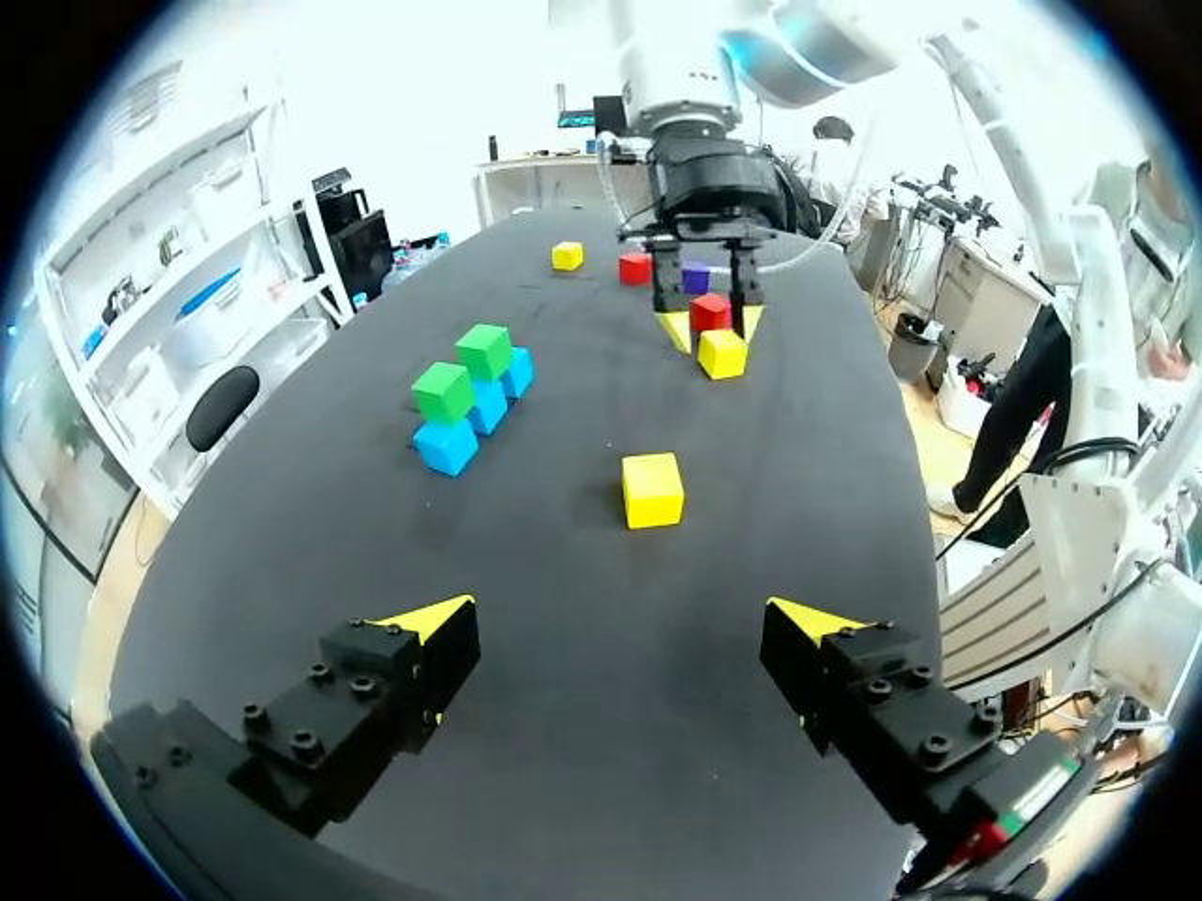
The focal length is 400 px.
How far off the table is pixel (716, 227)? About 116 millimeters.
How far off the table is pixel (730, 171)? About 169 millimeters.
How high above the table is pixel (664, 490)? About 29 millimeters.
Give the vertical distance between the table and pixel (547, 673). About 0 millimeters.
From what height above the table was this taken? About 200 millimeters.
